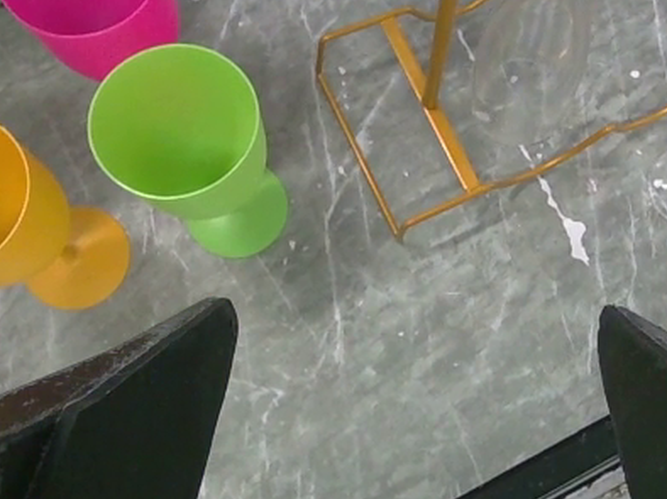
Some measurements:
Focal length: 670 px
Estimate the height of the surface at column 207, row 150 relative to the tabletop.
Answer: 7.7 cm.
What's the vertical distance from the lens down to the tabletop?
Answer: 48.1 cm.
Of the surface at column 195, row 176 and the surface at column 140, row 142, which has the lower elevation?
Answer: The surface at column 195, row 176.
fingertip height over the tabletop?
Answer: 33.2 cm.
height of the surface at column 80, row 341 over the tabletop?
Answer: 0.0 cm.
